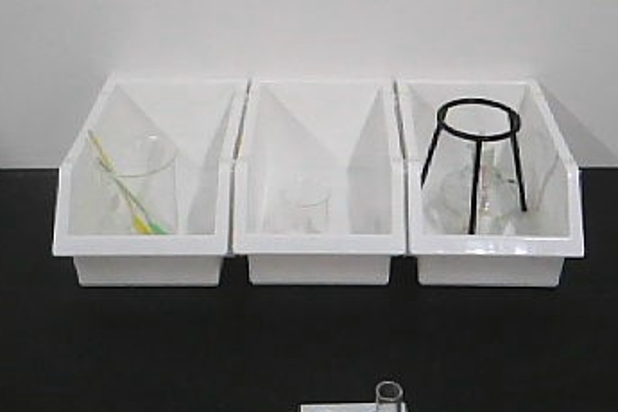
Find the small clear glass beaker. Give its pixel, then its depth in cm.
(307, 199), 92.9 cm
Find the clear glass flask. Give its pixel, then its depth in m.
(493, 176), 0.866 m
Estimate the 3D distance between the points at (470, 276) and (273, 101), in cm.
29.3
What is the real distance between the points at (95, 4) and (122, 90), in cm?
9.8
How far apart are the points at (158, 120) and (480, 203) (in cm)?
36.1
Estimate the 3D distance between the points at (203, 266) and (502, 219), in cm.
30.9
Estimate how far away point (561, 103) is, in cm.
97.7
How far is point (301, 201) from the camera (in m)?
0.925
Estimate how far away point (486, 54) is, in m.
0.955
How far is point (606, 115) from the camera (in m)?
0.987
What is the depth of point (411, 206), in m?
0.791
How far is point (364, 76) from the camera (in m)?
0.966
